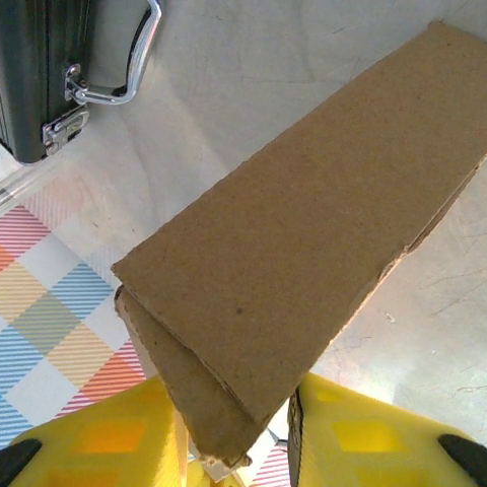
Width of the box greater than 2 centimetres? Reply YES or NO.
YES.
